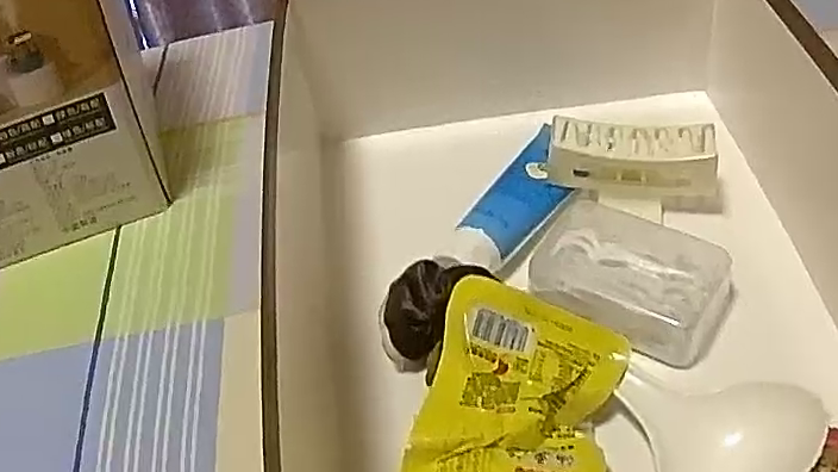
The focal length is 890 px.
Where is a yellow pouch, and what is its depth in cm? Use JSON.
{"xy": [508, 434], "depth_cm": 33.2}
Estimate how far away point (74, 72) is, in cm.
38.7
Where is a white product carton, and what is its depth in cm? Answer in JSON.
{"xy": [14, 94], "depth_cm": 37.9}
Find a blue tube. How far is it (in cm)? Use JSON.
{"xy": [508, 207], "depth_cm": 42.6}
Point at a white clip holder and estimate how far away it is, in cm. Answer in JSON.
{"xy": [633, 154], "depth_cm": 42.1}
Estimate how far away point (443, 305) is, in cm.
37.5
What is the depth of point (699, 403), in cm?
36.1
